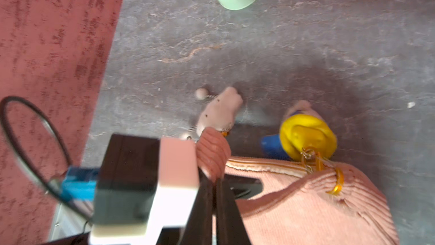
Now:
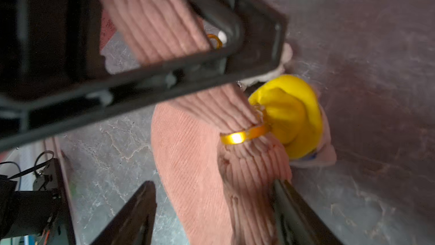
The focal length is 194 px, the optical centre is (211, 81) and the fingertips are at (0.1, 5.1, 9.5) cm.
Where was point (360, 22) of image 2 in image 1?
[291, 45]
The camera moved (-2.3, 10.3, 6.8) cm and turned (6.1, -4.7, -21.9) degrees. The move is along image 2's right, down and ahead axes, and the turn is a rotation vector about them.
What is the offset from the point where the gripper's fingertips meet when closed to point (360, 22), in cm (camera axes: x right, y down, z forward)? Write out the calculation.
In image 1: (291, 45)
Lens distortion: small
With the camera's turn undone = (291, 45) rotated by (-6.1, 4.7, 21.9) degrees = (314, 101)
Parallax in y = 101 - 22 = 79 px
Pixels from centre = 101 - 81 = 20 px
Depth = (focal length · move down - pixels from centre · move ahead) / parallax = (194 · 10.3 - 20 · 6.8) / 79 = (1998.2 - 136) / 79 = 1862.2 / 79 = 23.6 cm
Right of the camera ≈ 18.2 cm
Down from the camera ≈ -6.6 cm
Offset = (right, down, depth) - fingertips = (18.2, -6.6, 23.6) - (0.1, 5.1, 9.5) = (18.1, -11.7, 14.1) cm
Between the fingers? no
